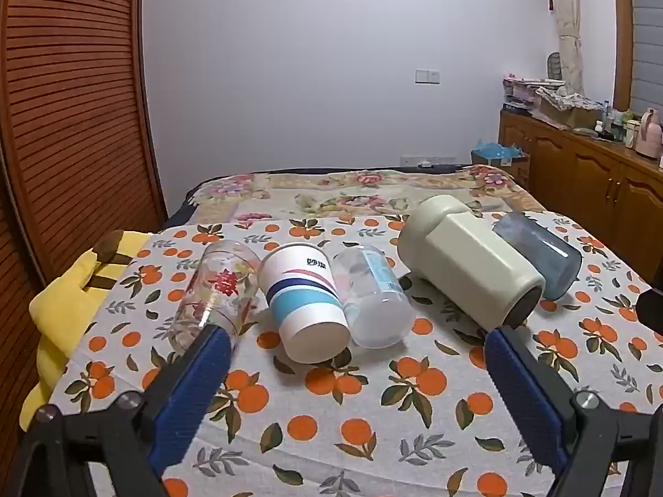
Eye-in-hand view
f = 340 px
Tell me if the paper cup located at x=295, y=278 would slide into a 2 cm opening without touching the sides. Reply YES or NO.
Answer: NO.
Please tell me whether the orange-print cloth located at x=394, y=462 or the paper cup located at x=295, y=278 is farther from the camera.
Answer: My answer is the paper cup.
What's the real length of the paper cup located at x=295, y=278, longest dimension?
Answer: I'd say 101 mm.
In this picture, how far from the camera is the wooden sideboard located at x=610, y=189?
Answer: Around 1272 mm.
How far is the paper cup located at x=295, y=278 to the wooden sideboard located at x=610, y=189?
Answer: Around 1627 mm, point to point.
